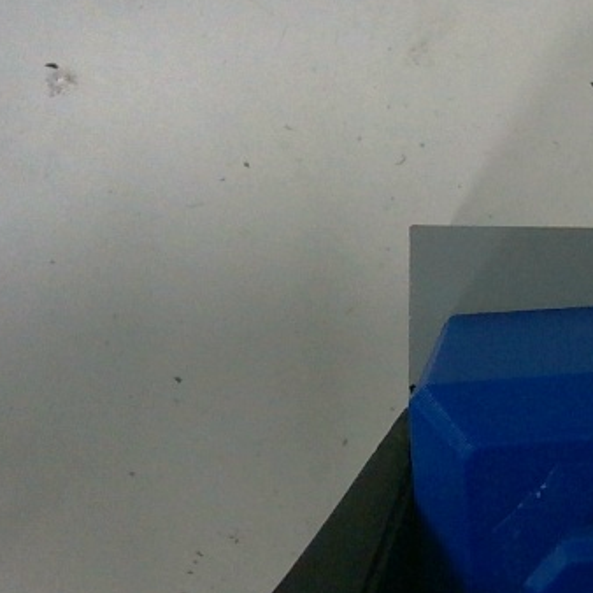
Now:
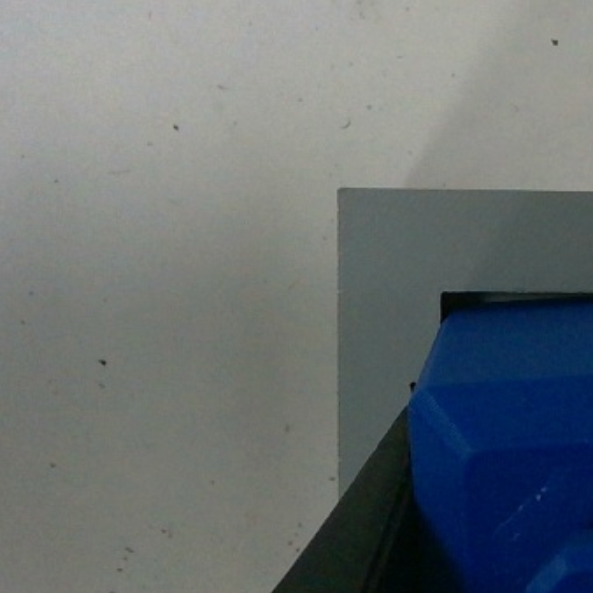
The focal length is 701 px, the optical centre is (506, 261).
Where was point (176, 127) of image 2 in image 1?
[246, 164]
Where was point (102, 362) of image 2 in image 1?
[177, 379]
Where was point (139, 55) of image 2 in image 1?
[214, 99]
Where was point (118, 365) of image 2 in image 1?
[191, 382]
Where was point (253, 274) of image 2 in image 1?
[315, 299]
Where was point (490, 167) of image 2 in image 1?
[533, 200]
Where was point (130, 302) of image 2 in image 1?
[203, 324]
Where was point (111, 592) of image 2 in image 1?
[182, 592]
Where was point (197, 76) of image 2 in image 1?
[266, 118]
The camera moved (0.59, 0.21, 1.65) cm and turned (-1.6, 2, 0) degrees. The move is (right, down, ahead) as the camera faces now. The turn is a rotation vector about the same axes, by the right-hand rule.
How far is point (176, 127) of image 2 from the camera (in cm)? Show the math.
Same point in image 1: (246, 164)
Lens distortion: small
With the camera's turn undone = (246, 164) rotated by (1.6, -2, 0) degrees = (217, 142)
Shift in x = 217 − 176 = 41 px
Pixels from centre = 217 − 506 = -289 px
Depth = (focal length × move right − pixels from centre × move ahead) ÷ shift = (701 × 0.59 − (-289) × 1.65) ÷ 41 = (413.59 − (-476.85)) ÷ 41 = 890.44 ÷ 41 = 21.7 cm
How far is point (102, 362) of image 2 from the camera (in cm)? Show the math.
Same point in image 1: (177, 379)
Lens distortion: small
With the camera's turn undone = (177, 379) rotated by (1.6, -2, 0) degrees = (148, 361)
Shift in x = 148 − 102 = 46 px
Pixels from centre = 148 − 506 = -358 px
Depth = (focal length × move right − pixels from centre × move ahead) ÷ shift = (701 × 0.59 − (-358) × 1.65) ÷ 46 = (413.59 − (-590.7)) ÷ 46 = 1004.29 ÷ 46 = 21.8 cm
